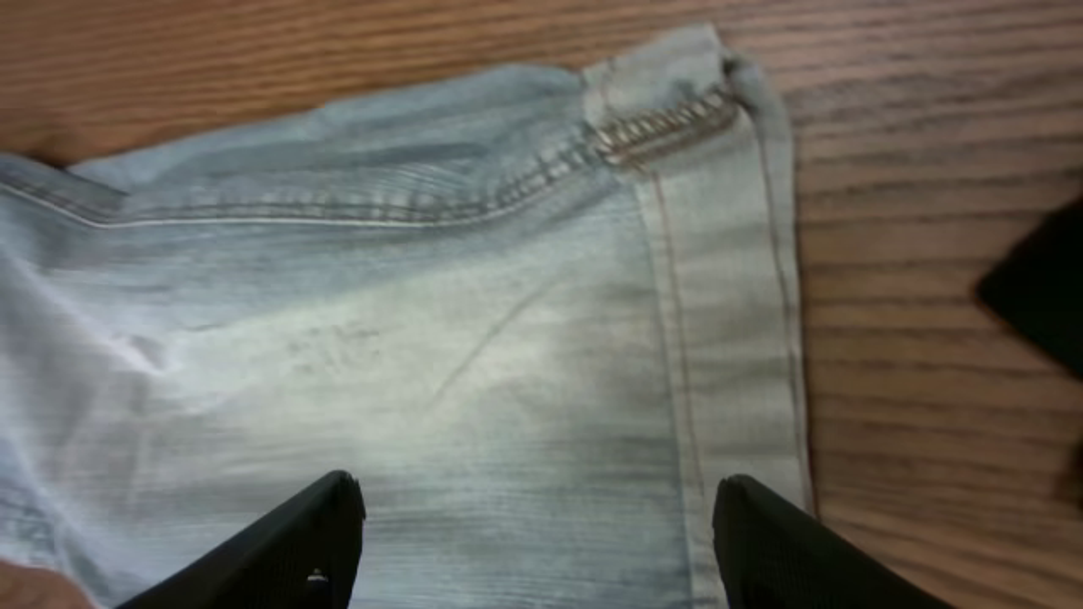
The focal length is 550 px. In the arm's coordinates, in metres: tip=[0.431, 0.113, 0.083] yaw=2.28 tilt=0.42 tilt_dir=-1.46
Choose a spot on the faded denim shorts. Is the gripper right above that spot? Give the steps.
Faded denim shorts: pixel (434, 288)
Spot straight below the gripper: (633, 360)
Error right in the image ≈ -0.074 m
Error up in the image ≈ 0.018 m
Image right, in the arm's axes = (cos(yaw), sin(yaw)) = (cos(2.28), sin(2.28)) = (-0.651, 0.759)
Image up, in the arm's axes = (-sin(yaw), cos(yaw)) = (-0.759, -0.651)
Move = error right * image right + error up * image up = -0.074 * (-0.651, 0.759) + 0.018 * (-0.759, -0.651) = (0.035, -0.068) m
Target = tip + move = (0.431, 0.113) + (0.035, -0.068) = (0.466, 0.045) m
Length of the move = sqrt(0.035^2 + (-0.068)^2) = 0.076 m
Lined up (within 0.02 m)? 0.076 >= 0.02, so no
